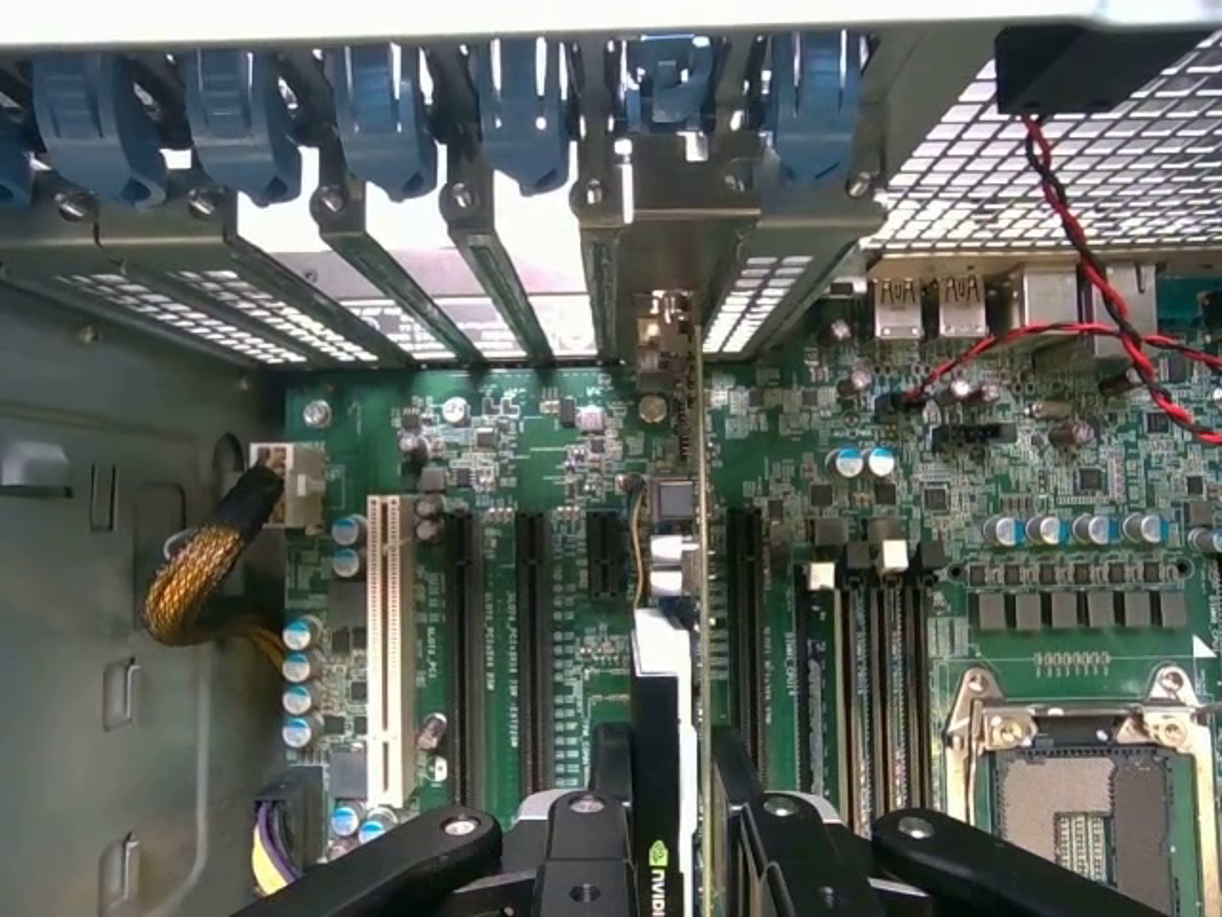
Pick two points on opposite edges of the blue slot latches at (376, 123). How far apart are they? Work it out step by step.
Actual size ~ 1.1 cm
Edge pixels: (340, 130), (423, 114)
Size in the image = sqrt((423 - 340)**2 + (130 - 114)**2) = 85 px
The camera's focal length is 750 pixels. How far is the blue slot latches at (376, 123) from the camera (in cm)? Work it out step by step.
Distance from the camera = focal length * actual size / size in the image = 750 * 1.1 / 85 = 9.7 cm
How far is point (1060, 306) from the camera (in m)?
0.195
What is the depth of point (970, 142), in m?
0.131
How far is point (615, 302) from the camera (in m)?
0.160
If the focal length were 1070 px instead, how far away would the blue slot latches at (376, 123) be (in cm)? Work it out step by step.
Distance from the camera = focal length * actual size / size in the image = 1070 * 1.1 / 85 = 13.8 cm
